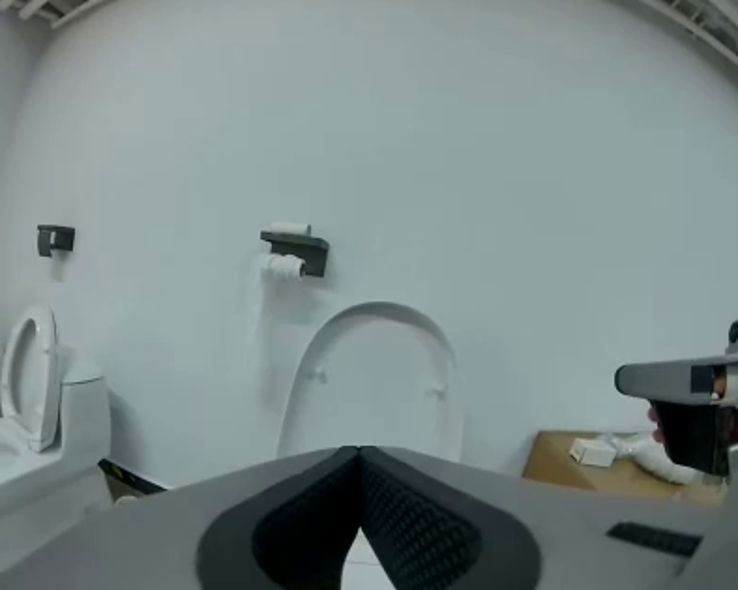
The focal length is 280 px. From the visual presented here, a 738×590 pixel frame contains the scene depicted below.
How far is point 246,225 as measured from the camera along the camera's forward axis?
0.795 metres

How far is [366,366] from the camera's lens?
1.900ft

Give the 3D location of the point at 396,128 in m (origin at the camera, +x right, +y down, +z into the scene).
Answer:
(0.083, -0.489, 0.766)

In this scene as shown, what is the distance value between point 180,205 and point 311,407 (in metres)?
0.775

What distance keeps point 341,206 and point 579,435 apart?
1.013 meters

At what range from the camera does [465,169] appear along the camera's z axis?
0.758m

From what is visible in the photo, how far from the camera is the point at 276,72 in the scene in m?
0.777

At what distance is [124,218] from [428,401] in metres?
1.169

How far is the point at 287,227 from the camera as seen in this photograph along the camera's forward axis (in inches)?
27.58

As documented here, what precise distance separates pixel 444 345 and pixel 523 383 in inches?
14.98

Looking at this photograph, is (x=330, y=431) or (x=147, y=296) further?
(x=147, y=296)

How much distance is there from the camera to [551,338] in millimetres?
755

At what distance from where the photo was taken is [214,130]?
79.2 centimetres

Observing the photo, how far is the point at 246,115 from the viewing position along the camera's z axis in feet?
2.580

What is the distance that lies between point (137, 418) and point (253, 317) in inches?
26.71

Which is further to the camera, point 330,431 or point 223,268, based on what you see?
point 223,268

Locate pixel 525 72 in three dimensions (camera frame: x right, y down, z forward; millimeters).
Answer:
(521, -736, 739)

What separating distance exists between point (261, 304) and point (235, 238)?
21.9cm

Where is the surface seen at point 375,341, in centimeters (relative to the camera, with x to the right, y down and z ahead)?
(1.4, 9.8, 58.8)

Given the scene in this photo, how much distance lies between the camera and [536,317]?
0.757 metres
